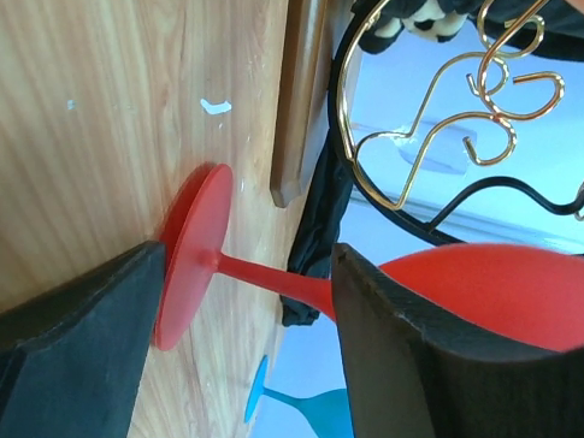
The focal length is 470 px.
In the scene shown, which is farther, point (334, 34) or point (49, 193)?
point (334, 34)

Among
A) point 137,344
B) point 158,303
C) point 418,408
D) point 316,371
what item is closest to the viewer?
point 418,408

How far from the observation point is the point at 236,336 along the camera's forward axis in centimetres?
33.4

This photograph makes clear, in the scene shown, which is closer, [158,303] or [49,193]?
[49,193]

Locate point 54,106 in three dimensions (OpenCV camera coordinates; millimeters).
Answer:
(-45, -21, 85)

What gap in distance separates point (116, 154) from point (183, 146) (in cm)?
4.0

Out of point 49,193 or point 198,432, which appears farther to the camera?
point 198,432

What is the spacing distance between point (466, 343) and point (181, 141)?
10.5 centimetres

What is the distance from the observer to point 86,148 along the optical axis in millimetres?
98

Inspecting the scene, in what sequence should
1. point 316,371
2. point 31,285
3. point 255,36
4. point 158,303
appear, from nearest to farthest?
point 31,285
point 158,303
point 255,36
point 316,371

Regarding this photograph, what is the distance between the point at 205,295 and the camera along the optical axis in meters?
0.225

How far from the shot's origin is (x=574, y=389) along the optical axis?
43 millimetres

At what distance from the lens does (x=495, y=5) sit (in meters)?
0.433

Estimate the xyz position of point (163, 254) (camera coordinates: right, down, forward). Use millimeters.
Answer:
(-42, 11, 151)

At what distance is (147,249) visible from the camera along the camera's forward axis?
137 millimetres

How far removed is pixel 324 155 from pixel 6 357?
48.9 centimetres

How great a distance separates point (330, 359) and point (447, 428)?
0.716 metres

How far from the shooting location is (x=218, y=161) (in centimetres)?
19.0

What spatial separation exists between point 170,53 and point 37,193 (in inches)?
2.25

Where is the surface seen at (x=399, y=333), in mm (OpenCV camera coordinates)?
(18, 19, 82)

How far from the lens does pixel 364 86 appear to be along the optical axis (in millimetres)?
820

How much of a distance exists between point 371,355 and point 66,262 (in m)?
0.070

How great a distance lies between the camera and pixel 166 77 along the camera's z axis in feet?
0.413
